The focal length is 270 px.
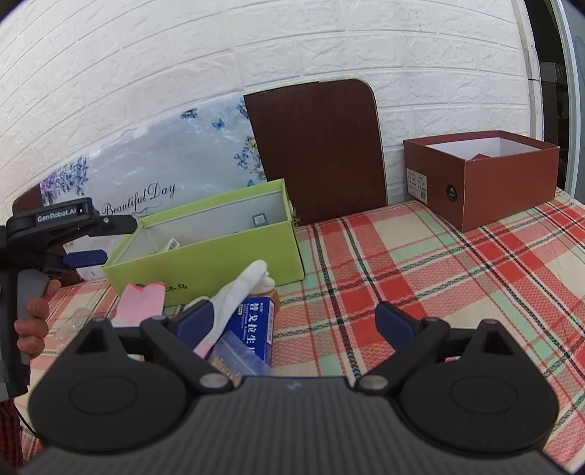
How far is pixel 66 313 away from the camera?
380 millimetres

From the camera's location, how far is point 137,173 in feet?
1.346

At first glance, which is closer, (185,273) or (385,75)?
(185,273)

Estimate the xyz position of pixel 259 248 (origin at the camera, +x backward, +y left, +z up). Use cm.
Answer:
(-31.5, 3.9, -1.4)

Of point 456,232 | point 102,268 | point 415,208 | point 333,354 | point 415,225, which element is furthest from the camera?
point 415,208

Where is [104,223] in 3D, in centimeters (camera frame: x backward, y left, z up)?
(-18.9, 15.9, 1.1)

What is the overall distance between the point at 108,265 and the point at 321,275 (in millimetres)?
301

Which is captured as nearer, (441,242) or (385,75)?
(441,242)

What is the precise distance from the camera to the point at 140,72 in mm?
354

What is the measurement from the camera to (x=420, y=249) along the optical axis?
0.341m

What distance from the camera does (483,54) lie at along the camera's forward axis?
1.250 ft

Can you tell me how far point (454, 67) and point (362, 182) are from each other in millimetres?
327

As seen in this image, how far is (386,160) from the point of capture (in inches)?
18.80

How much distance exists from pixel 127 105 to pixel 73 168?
0.164m

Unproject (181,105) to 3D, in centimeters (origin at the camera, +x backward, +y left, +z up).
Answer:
(-39.4, 18.8, 22.2)

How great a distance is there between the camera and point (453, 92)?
1.384ft

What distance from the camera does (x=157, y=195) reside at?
43.2cm

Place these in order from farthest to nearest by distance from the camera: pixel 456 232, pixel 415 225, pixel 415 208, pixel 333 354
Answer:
pixel 415 208 → pixel 415 225 → pixel 456 232 → pixel 333 354

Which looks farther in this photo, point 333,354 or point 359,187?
point 359,187

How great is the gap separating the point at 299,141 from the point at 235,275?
0.238 metres

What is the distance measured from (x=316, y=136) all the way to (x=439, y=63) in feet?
1.001

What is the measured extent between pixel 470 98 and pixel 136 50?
65.5 centimetres

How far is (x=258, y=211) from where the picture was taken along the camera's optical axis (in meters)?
0.456
